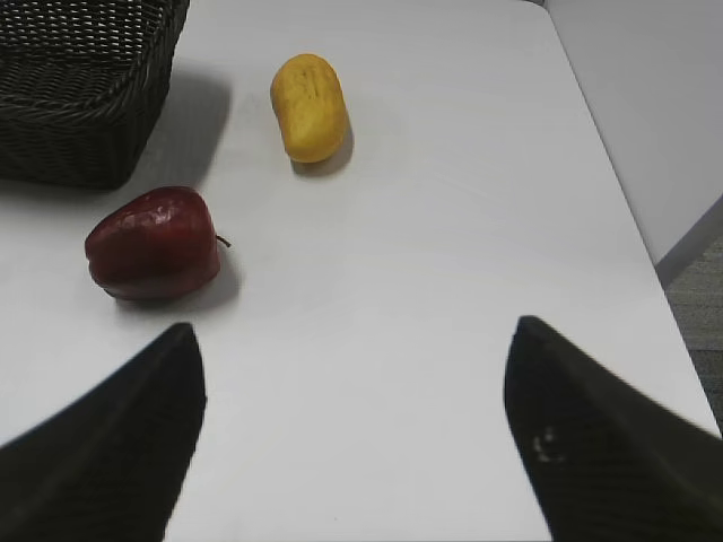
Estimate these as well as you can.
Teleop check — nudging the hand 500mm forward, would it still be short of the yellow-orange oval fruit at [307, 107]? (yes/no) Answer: no
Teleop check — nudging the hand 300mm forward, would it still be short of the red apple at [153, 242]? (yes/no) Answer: no
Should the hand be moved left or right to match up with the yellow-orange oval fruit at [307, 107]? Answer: left
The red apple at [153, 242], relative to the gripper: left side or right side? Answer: left
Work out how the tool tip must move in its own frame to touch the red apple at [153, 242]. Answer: left 119mm, then down 59mm, then forward 207mm
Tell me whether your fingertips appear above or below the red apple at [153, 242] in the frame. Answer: below
